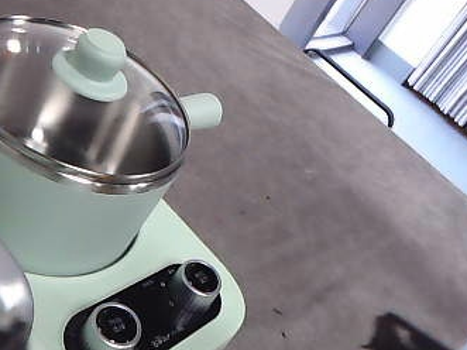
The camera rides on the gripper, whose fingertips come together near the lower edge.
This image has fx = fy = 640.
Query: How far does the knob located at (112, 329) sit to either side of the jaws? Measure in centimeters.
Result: 5.5 centimetres to the left.
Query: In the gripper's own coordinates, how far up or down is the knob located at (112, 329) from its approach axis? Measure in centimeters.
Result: 14.6 centimetres down.
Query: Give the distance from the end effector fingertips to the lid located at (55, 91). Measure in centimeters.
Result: 29.7 centimetres.
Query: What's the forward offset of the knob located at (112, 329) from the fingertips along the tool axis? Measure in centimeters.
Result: 22.3 centimetres.
